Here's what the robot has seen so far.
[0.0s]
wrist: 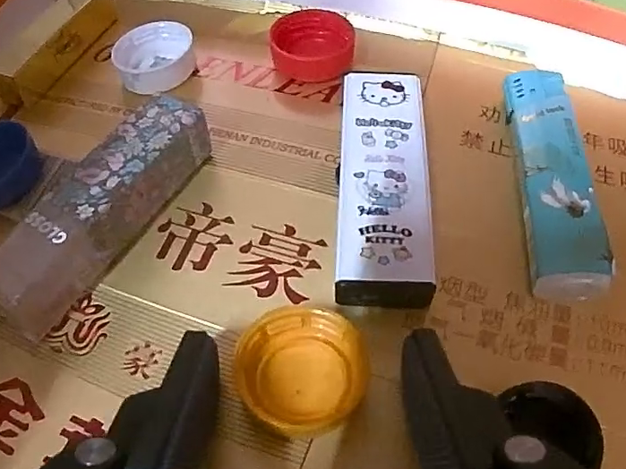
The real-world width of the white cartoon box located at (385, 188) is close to 25 millimetres.
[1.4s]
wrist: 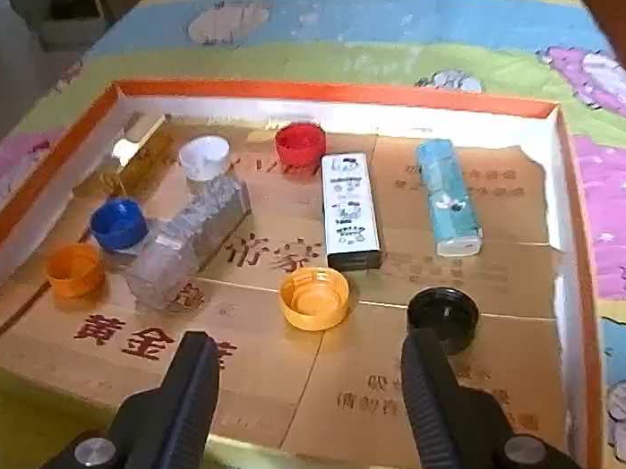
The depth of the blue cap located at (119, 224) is 285 millimetres.
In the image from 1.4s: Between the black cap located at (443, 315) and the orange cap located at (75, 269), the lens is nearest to the black cap.
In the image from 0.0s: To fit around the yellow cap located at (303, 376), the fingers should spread 31 millimetres.
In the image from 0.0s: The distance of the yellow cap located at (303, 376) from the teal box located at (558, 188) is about 88 millimetres.
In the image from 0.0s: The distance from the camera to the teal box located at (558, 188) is 146 millimetres.
